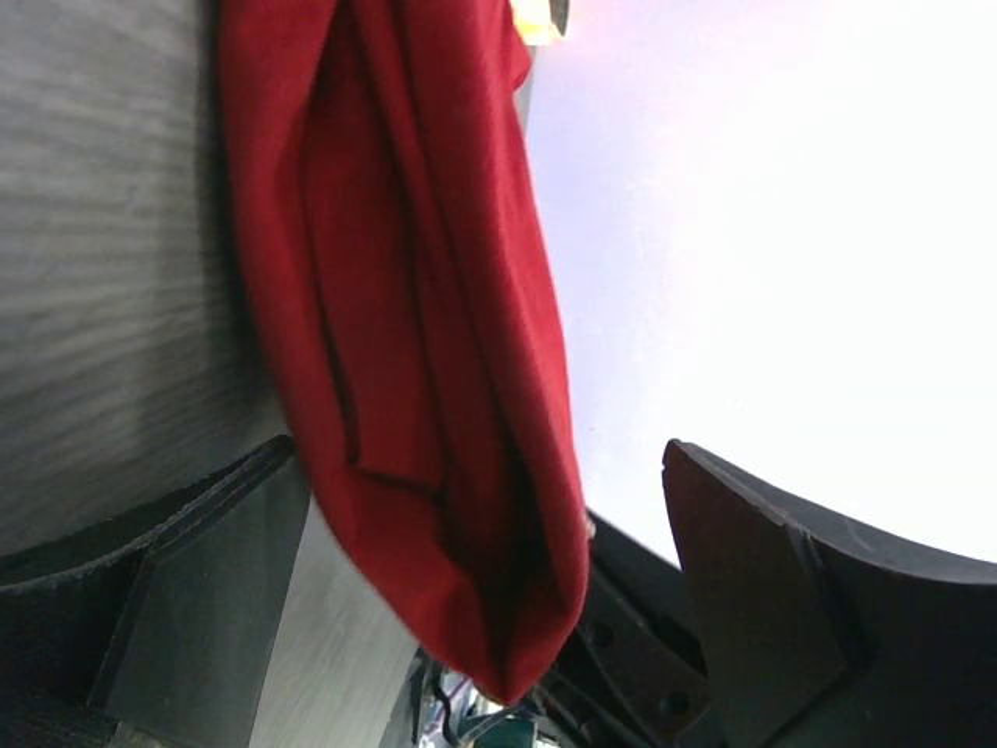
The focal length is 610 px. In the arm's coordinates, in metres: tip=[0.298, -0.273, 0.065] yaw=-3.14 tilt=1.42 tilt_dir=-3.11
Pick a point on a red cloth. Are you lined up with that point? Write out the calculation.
Red cloth: at (399, 284)
Where the gripper would land, going straight down: (259, 423)
Gap right in the picture ≈ 0.016 m
Gap up in the picture ≈ 0.036 m
Picture right, in the arm's axes = (cos(yaw), sin(yaw)) = (cos(-3.14), sin(-3.14)) = (-1.000, -0.002)
Picture up, in the arm's axes = (-sin(yaw), cos(yaw)) = (0.002, -1.000)
Move = gap right × picture right + gap up × picture up = 0.016 × (-1.000, -0.002) + 0.036 × (0.002, -1.000) = (-0.016, -0.036) m
New position = tip + move = (0.298, -0.273) + (-0.016, -0.036) = (0.282, -0.309) m
Length of the move = √((-0.016)² + (-0.036)²) = 0.039 m
Lined up (within 0.02 m)? 0.039 ≥ 0.02, so no
